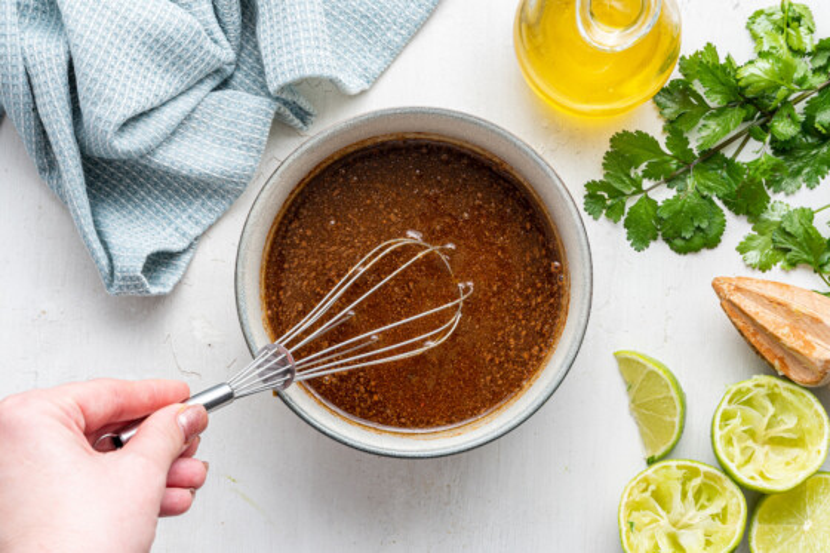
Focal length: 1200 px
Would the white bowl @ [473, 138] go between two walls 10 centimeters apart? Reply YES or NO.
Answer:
NO.
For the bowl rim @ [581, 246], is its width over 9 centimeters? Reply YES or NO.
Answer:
YES.
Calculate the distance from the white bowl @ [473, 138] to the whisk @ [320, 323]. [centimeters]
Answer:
10.5 centimeters.
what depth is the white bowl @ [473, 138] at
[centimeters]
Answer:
52.4 centimeters.
